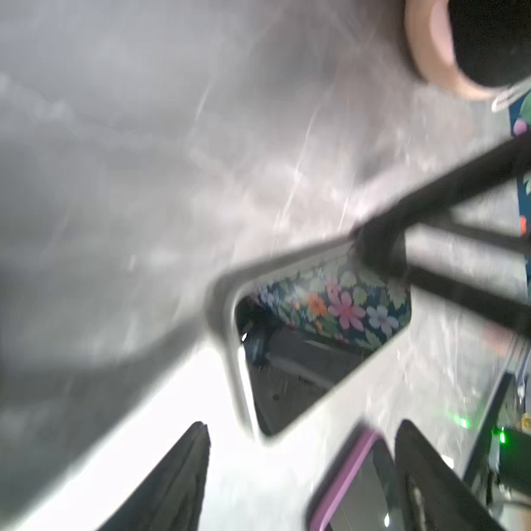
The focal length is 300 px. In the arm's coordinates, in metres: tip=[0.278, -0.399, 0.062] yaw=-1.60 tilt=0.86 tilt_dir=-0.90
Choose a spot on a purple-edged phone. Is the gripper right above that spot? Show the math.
Purple-edged phone: pixel (355, 498)
Where the gripper would land: (226, 395)
Gap right in the image ≈ 0.083 m
Gap up in the image ≈ -0.076 m
Image right, in the arm's axes = (cos(yaw), sin(yaw)) = (cos(-1.60), sin(-1.60)) = (-0.029, -1.000)
Image up, in the arm's axes = (-sin(yaw), cos(yaw)) = (1.000, -0.029)
Move = gap right × image right + gap up × image up = 0.083 × (-0.029, -1.000) + (-0.076) × (1.000, -0.029) = (-0.078, -0.081) m
Goal = tip + move = (0.278, -0.399) + (-0.078, -0.081) = (0.200, -0.480) m
Distance to move = √((-0.078)² + (-0.081)²) = 0.112 m
Lined up (within 0.02 m)? 0.112 ≥ 0.02, so no
